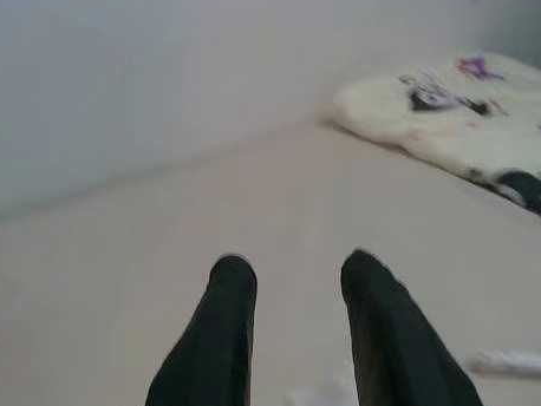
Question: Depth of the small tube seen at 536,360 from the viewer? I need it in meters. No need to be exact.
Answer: Somewhere near 0.55 meters.

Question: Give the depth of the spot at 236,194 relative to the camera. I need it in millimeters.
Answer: It's 880 millimeters away.

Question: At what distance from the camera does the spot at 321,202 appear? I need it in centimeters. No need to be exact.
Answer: Roughly 85 centimeters from the viewpoint.

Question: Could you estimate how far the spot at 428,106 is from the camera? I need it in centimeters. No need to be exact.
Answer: About 108 centimeters.

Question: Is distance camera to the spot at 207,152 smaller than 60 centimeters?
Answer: no

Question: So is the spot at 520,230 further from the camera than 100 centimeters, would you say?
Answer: no

